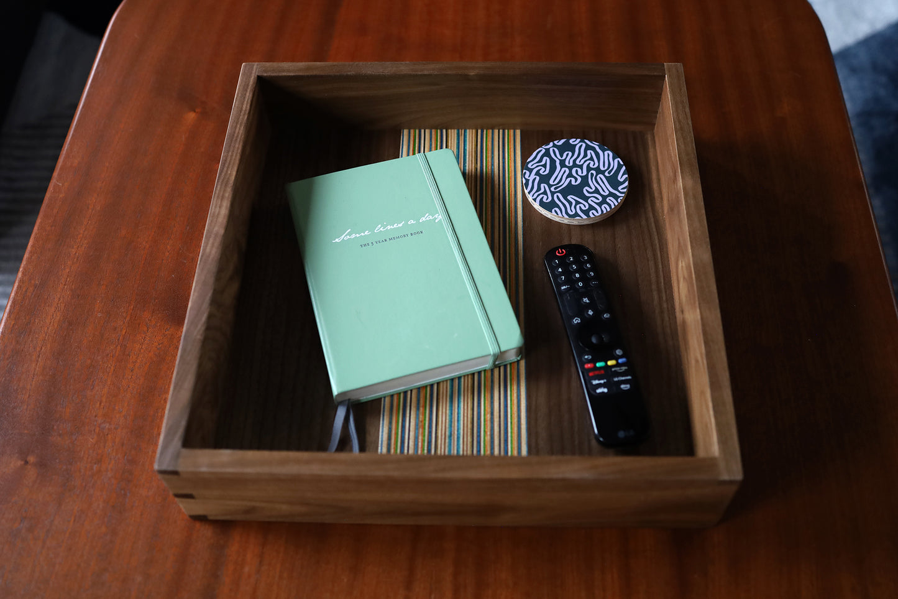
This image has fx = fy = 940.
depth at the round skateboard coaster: 32.3 in
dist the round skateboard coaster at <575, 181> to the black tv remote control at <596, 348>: 6.5 in
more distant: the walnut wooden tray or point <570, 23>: point <570, 23>
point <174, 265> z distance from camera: 32.3 in
